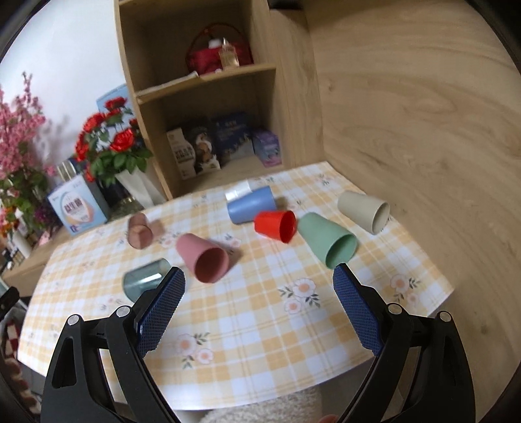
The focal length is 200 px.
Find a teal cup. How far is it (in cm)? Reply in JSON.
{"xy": [330, 241], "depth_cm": 29.7}
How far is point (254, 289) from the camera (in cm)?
32.4
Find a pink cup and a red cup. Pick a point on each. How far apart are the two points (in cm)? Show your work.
Pink cup: at (207, 260), depth ≈ 38.2 cm
Red cup: at (277, 225), depth ≈ 36.8 cm
Difference across the image ≈ 15.3 cm
Depth difference = 38.2 - 36.8 = 1.4 cm
Total distance = √(difference across the image² + depth difference²) = √(15.3² + 1.4²) = 15.4 cm
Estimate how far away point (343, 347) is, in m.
0.21
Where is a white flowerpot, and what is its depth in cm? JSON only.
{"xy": [136, 182], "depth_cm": 56.9}
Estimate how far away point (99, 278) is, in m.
0.39
